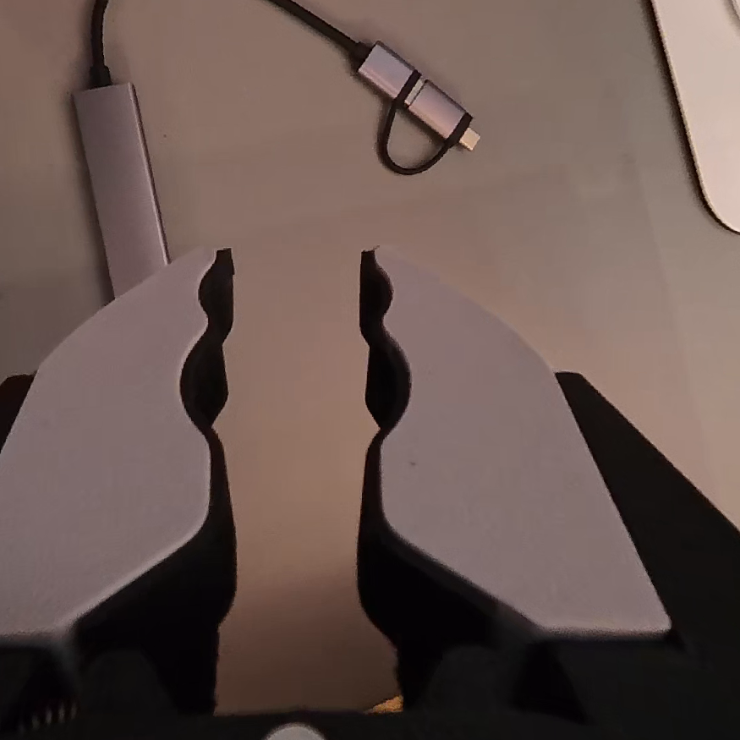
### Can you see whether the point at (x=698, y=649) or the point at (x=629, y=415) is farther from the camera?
the point at (x=629, y=415)

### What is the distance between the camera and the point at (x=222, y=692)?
approx. 25cm

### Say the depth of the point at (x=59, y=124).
approx. 22cm

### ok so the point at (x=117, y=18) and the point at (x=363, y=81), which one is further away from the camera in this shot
the point at (x=363, y=81)

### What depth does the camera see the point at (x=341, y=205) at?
approx. 26cm

